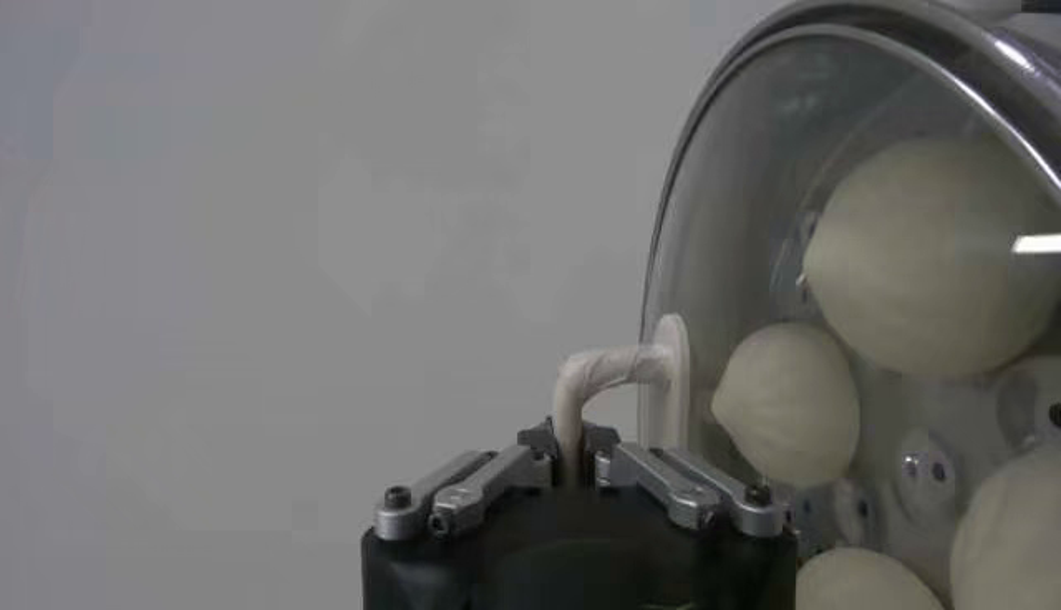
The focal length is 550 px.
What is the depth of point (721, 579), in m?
0.13
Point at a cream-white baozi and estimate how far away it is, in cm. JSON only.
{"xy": [786, 396], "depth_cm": 23.0}
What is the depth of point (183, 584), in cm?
49.7
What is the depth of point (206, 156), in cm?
46.2
